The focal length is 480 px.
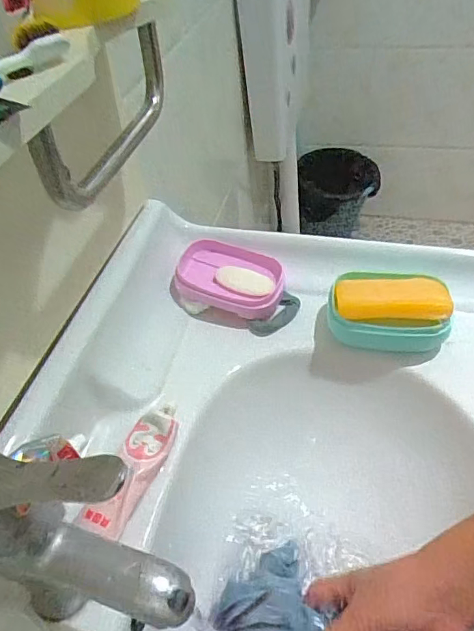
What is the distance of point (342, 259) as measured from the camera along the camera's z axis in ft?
1.807

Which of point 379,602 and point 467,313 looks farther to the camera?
point 467,313

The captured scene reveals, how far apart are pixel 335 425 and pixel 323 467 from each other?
0.150 feet

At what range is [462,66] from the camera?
134.0 centimetres

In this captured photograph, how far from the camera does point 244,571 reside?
465mm

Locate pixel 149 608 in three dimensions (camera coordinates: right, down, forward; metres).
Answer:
(-0.048, 0.162, 0.264)

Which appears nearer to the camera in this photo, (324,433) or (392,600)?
(392,600)

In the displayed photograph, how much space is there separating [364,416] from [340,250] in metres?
0.187

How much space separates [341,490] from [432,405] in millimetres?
127

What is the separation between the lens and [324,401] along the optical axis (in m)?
0.504

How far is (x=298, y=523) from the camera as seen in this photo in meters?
0.487

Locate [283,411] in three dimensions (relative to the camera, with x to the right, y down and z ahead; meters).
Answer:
(0.049, 0.102, 0.508)

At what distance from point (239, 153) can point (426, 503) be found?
2.705 feet

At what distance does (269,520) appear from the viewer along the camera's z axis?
48.8 centimetres

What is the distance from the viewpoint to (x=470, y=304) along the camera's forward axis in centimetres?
51.4

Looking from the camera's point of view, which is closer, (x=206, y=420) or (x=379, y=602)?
(x=379, y=602)

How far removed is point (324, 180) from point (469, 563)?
4.163ft

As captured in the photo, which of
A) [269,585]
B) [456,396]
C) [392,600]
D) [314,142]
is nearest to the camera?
[392,600]

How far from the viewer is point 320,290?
0.549 metres

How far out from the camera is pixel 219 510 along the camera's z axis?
48.9 cm

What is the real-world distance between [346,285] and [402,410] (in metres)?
0.141

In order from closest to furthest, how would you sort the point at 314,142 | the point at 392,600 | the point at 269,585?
the point at 392,600 → the point at 269,585 → the point at 314,142

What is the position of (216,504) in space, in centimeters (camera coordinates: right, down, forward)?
(-2.1, 19.4, 49.0)
